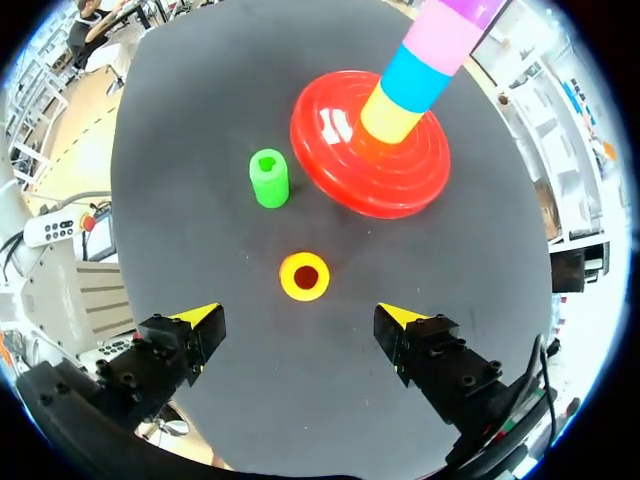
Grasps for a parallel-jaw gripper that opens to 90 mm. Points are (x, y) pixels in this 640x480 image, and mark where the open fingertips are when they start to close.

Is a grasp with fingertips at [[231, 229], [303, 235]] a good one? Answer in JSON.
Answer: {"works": false, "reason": "misses"}

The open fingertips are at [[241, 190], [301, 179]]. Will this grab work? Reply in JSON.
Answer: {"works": true}

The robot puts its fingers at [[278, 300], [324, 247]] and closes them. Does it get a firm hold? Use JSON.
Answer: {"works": true}

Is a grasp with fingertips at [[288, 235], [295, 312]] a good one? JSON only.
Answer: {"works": true}

